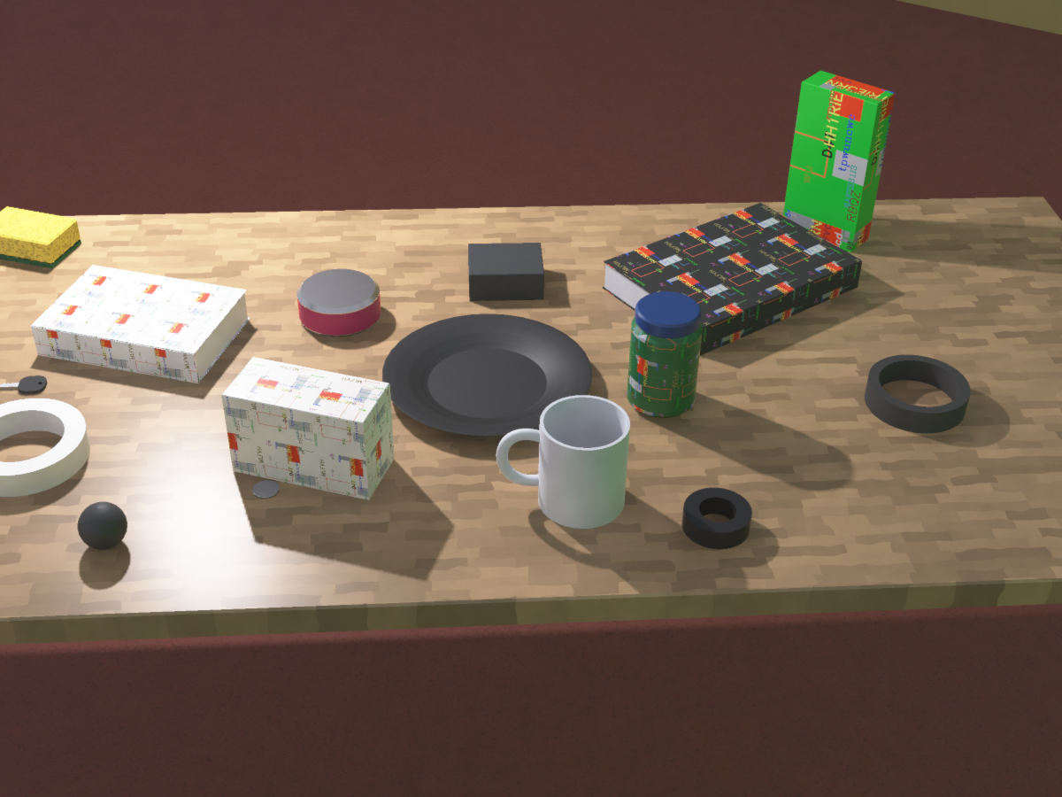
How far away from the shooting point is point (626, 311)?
1.442 m

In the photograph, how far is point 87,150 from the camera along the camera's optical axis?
3149mm

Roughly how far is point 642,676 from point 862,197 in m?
0.746

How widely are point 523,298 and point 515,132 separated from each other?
188.2 centimetres

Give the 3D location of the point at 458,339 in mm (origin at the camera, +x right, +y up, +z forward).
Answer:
(-73, 60, 1378)

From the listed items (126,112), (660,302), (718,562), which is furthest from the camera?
(126,112)

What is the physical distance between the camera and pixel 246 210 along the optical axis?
2.933 metres

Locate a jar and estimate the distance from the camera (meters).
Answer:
[664,354], 1.242 meters

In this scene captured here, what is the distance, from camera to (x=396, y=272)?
149.9 centimetres

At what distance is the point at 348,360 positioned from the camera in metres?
1.362

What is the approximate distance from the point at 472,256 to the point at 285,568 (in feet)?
1.548

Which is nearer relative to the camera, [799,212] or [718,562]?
[718,562]

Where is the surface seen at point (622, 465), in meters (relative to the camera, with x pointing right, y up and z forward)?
(0.077, -0.056, 1.147)

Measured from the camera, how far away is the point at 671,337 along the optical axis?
123.4 cm

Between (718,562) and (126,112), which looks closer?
(718,562)

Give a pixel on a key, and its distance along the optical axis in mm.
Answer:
(27, 384), 1315 mm

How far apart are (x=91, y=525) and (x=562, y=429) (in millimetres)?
402

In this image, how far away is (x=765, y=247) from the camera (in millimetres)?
1487

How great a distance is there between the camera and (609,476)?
3.737 feet
